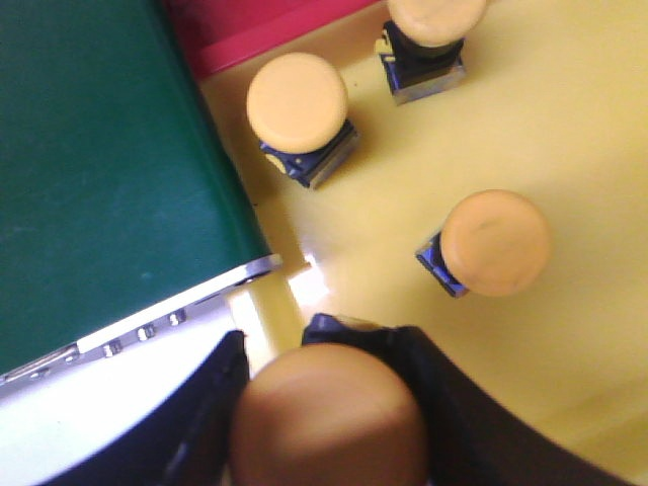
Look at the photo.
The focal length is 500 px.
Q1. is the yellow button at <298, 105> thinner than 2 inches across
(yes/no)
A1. yes

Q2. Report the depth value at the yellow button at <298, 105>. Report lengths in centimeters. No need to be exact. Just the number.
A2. 19

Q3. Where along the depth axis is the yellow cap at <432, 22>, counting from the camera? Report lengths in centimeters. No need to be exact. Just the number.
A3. 19

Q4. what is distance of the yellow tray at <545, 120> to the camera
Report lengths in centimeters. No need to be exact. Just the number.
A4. 26

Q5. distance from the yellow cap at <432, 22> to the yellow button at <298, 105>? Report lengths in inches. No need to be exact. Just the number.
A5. 2

